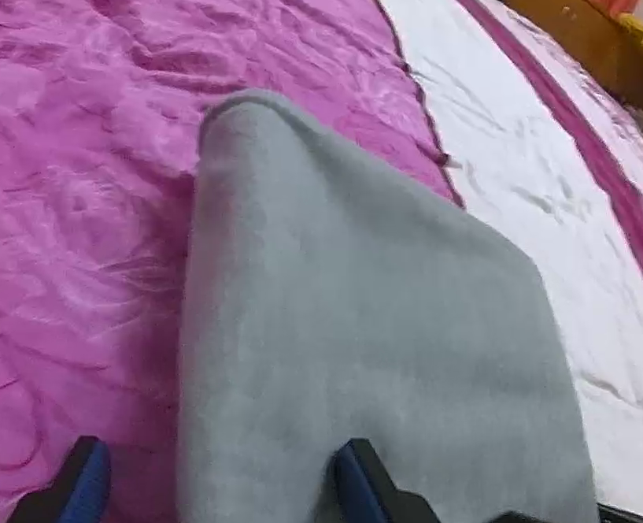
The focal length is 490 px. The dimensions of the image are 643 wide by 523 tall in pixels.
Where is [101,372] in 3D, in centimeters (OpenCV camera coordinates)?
(-5.9, 3.0, 11.8)

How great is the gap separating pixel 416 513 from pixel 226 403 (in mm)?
47

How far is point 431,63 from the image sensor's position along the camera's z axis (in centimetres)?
47.8

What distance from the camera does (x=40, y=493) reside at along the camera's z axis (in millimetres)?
75

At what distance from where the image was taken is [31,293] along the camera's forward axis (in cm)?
12.3

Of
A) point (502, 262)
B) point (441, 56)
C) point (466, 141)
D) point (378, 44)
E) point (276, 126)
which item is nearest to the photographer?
point (276, 126)

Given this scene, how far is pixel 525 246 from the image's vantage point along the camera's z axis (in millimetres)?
310

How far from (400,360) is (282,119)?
0.081m

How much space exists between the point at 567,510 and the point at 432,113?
32.4cm

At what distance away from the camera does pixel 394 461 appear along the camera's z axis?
12.3 centimetres

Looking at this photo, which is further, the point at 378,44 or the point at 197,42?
the point at 378,44

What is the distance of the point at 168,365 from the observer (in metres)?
0.134

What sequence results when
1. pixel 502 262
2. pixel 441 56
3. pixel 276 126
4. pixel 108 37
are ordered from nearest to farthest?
pixel 276 126 → pixel 502 262 → pixel 108 37 → pixel 441 56

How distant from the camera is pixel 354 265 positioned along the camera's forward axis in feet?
0.475

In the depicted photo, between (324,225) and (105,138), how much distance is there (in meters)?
0.108

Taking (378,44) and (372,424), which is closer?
(372,424)

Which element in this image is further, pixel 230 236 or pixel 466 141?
pixel 466 141

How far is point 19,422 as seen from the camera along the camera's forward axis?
0.094 metres

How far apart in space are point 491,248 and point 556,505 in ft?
0.327

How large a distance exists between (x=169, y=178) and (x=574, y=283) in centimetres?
28.9

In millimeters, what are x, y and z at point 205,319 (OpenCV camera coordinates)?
(-27, 13, 109)

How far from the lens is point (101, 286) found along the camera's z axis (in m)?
0.142

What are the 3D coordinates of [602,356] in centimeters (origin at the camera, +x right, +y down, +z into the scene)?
(19.4, 5.5, 28.2)
